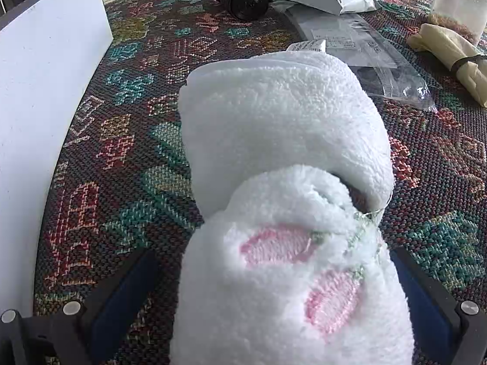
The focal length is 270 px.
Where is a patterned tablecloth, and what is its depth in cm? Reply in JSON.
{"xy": [460, 204], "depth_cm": 12.6}
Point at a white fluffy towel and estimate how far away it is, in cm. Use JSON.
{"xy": [282, 122], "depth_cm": 8.5}
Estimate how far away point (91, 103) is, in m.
0.179
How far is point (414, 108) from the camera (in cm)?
17.3
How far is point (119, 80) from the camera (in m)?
0.196
